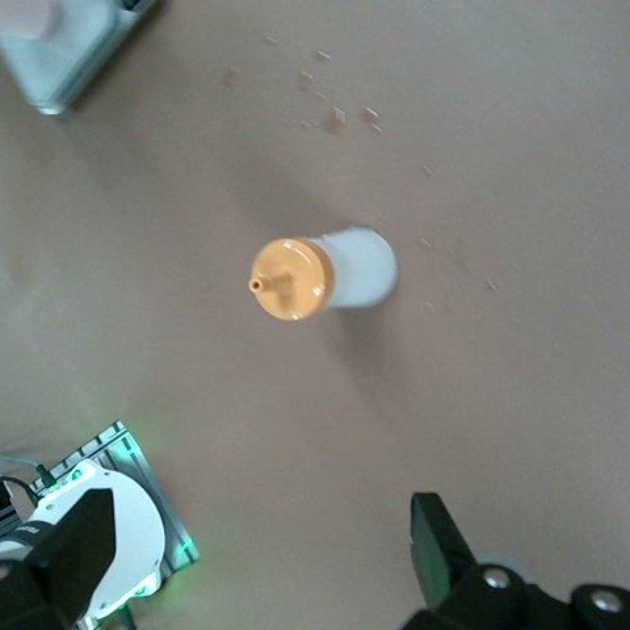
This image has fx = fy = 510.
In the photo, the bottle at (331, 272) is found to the right of the gripper.
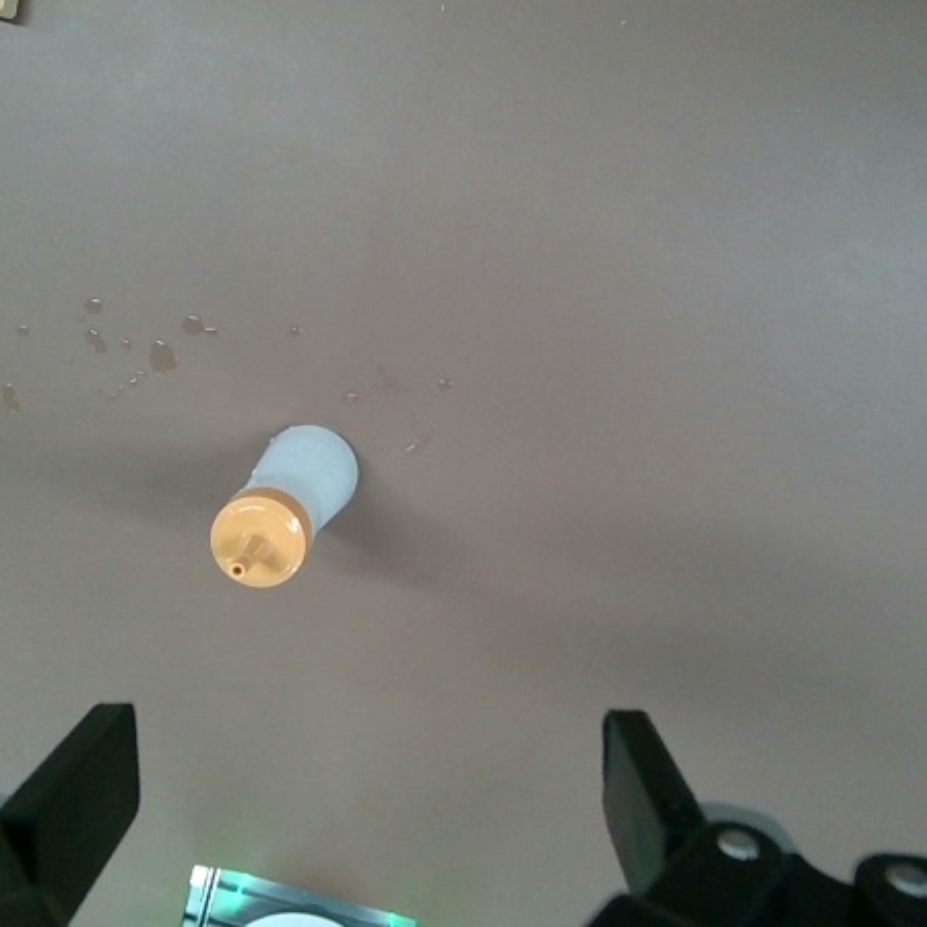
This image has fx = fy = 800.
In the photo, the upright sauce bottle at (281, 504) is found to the left of the gripper.
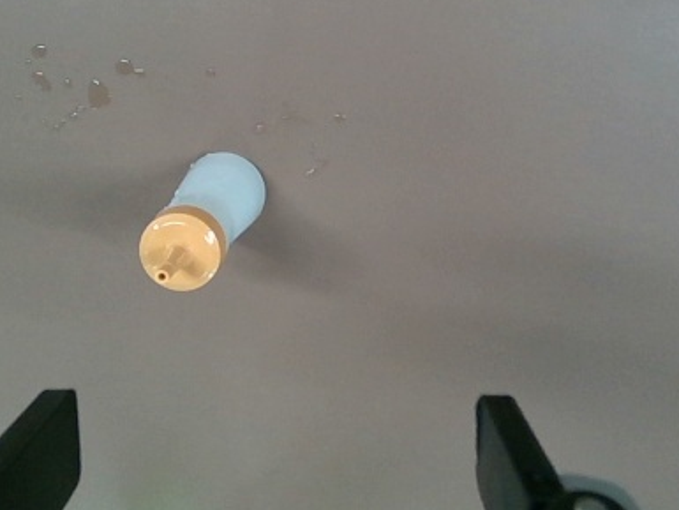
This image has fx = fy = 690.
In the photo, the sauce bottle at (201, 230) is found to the left of the gripper.
